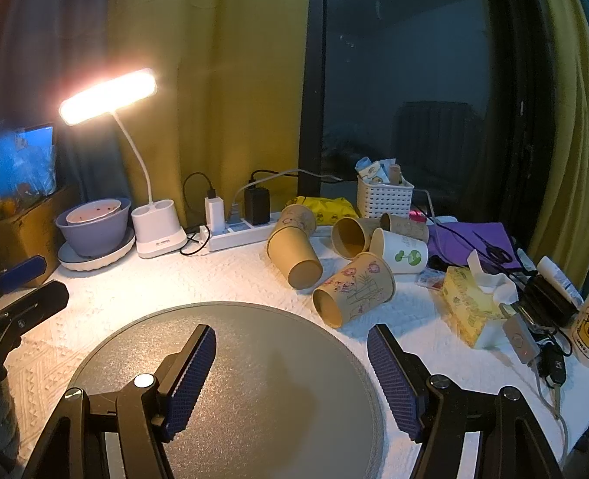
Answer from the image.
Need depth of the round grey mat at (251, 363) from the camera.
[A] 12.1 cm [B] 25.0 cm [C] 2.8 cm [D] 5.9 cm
B
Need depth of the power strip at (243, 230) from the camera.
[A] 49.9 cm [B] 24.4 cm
A
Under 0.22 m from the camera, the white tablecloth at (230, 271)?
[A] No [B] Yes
A
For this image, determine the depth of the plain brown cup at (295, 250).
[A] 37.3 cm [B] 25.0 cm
A
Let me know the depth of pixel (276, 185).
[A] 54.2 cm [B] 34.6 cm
A
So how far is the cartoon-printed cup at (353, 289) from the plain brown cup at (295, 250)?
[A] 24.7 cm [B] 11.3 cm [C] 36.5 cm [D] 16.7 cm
B
